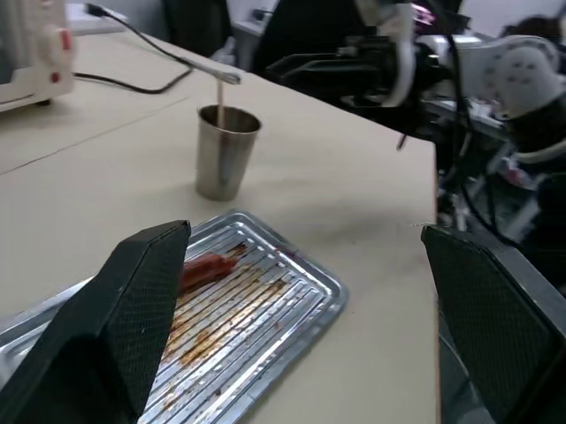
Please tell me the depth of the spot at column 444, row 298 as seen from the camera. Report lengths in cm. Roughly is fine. Approximately 9 centimetres.
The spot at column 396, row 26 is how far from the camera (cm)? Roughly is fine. 30 centimetres from the camera.
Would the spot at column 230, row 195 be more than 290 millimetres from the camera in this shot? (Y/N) Y
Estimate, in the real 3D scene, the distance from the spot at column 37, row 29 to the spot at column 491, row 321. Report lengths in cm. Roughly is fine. Around 51 centimetres.
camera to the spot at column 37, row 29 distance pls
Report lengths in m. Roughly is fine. That's 0.39 metres.
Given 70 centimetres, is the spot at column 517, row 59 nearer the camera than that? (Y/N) Y
